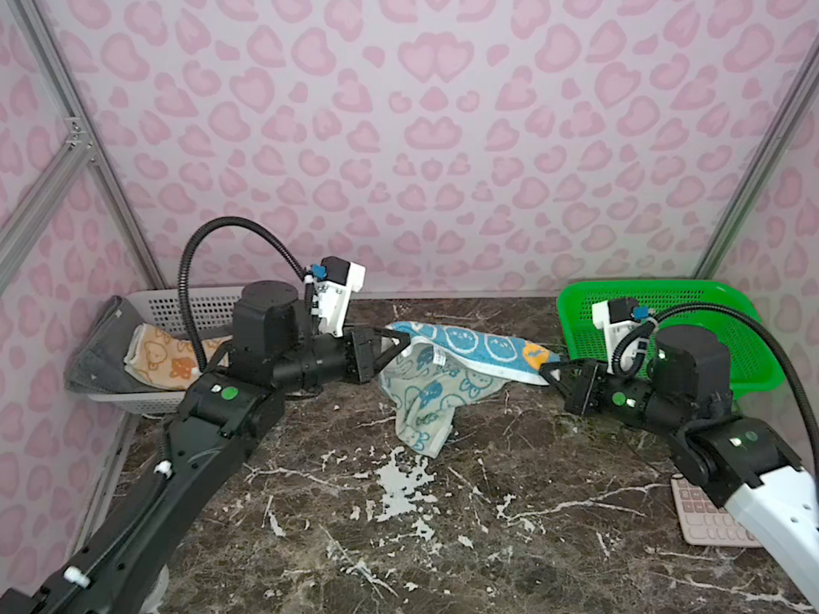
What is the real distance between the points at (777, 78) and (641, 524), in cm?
76.3
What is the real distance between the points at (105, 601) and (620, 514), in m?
0.771
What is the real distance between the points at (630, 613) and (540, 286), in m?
0.688
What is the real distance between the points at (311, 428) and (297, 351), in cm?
44.4
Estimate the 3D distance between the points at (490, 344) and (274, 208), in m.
0.583
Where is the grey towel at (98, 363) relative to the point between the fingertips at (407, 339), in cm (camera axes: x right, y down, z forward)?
-52.6, 4.0, 24.5
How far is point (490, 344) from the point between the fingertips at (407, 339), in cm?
11.3
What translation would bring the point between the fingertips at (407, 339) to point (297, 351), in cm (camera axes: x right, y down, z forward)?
-12.1, 1.4, -9.6
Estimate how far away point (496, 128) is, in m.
0.976
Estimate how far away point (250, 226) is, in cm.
60.1
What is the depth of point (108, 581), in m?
0.416
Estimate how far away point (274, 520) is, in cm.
90.8
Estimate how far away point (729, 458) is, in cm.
50.8
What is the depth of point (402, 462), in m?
0.971
